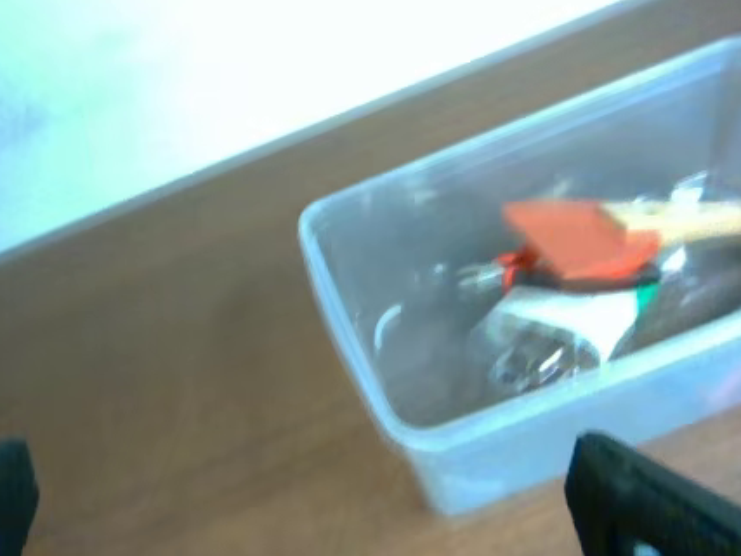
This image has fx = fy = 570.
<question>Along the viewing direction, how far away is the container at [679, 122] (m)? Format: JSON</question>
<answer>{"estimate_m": 0.387}</answer>
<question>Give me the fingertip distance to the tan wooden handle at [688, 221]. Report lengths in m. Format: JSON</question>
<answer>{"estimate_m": 0.343}</answer>
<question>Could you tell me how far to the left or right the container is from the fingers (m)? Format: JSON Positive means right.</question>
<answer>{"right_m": 0.258}</answer>
